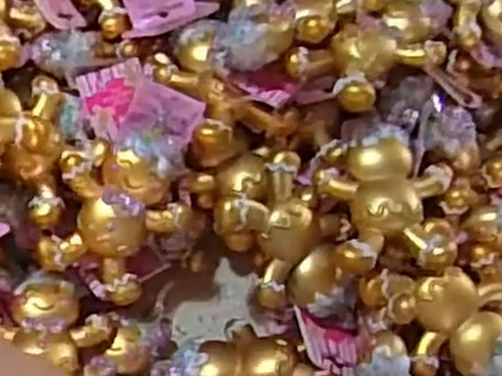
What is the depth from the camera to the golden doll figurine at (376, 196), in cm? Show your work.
Edge pixels: (314, 179), (451, 179)
Real span across the view ≈ 8.6 cm
Span in pixels = 451 − 314 = 137 px
Focal length ≈ 790 px
Depth = focal length × real span / span in pixels = 790 × 8.6 / 137 = 49.6 cm
